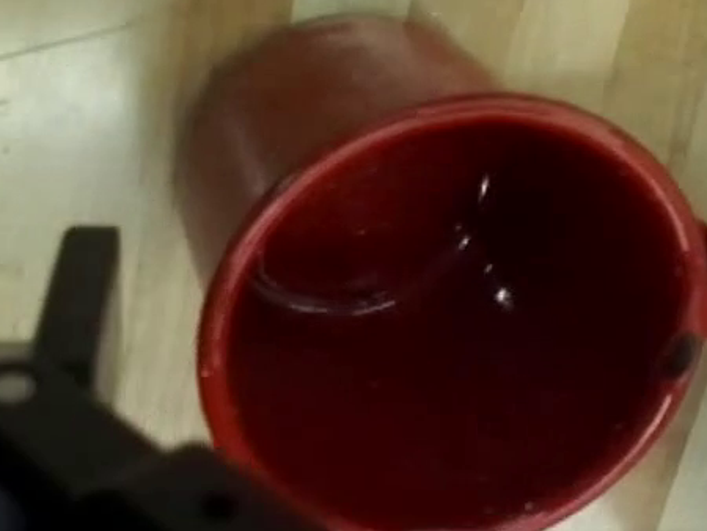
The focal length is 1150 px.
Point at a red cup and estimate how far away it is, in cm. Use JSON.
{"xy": [473, 289], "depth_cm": 27.8}
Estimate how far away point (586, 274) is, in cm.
24.0
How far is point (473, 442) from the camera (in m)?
0.24
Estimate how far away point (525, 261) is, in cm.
26.4
